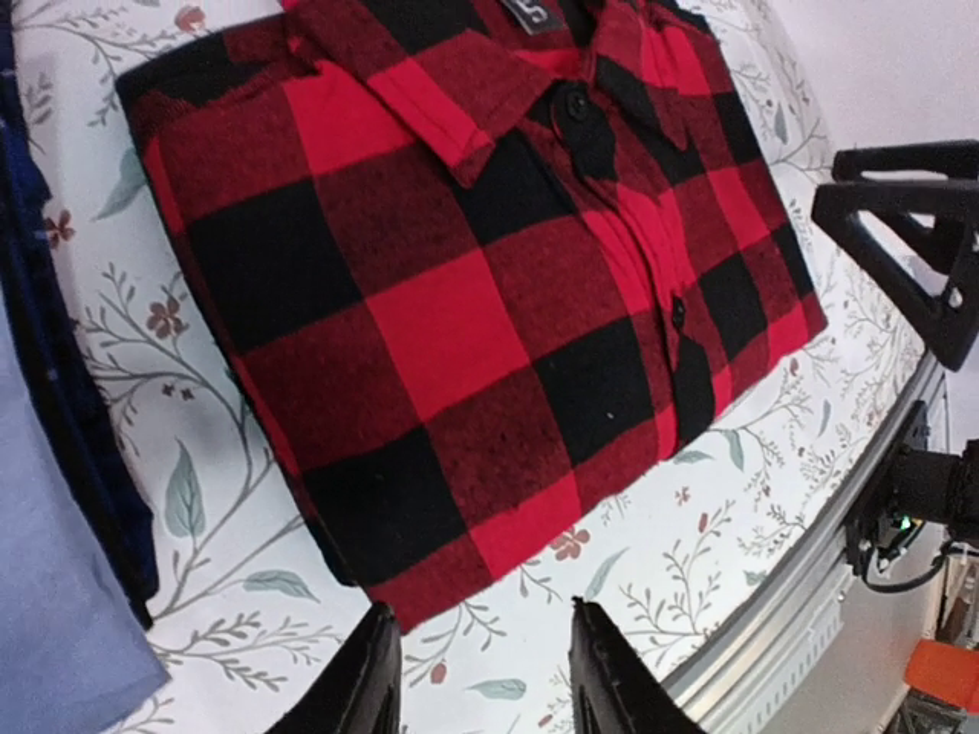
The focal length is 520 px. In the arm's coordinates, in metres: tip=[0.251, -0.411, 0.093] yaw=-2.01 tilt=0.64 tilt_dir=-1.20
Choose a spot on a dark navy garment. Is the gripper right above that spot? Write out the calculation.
Dark navy garment: at (66, 396)
Where the gripper would land: (400, 542)
Gap right in the picture: about -0.097 m
Gap up in the picture: about 0.042 m
Picture right, in the arm's axes = (cos(yaw), sin(yaw)) = (cos(-2.01), sin(-2.01)) = (-0.425, -0.905)
Picture up, in the arm's axes = (-sin(yaw), cos(yaw)) = (0.905, -0.425)
Move = gap right * picture right + gap up * picture up = -0.097 * (-0.425, -0.905) + 0.042 * (0.905, -0.425) = (0.079, 0.070) m
Target = tip + move = (0.251, -0.411) + (0.079, 0.070) = (0.330, -0.341) m
Length of the move = sqrt(0.079^2 + 0.070^2) = 0.106 m
Lined up (within 0.02 m)? 0.106 >= 0.02, so no
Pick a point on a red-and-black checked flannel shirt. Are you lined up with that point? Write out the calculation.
Red-and-black checked flannel shirt: at (491, 259)
Where the gripper would land: (400, 542)
Gap right in the picture: about 0.027 m
Gap up in the picture: about 0.081 m
Picture right, in the arm's axes = (cos(yaw), sin(yaw)) = (cos(-2.01), sin(-2.01)) = (-0.425, -0.905)
Picture up, in the arm's axes = (-sin(yaw), cos(yaw)) = (0.905, -0.425)
Move = gap right * picture right + gap up * picture up = 0.027 * (-0.425, -0.905) + 0.081 * (0.905, -0.425) = (0.062, -0.059) m
Target = tip + move = (0.251, -0.411) + (0.062, -0.059) = (0.313, -0.470) m
Length of the move = sqrt(0.062^2 + (-0.059)^2) = 0.086 m
Lined up (within 0.02 m)? 0.086 >= 0.02, so no
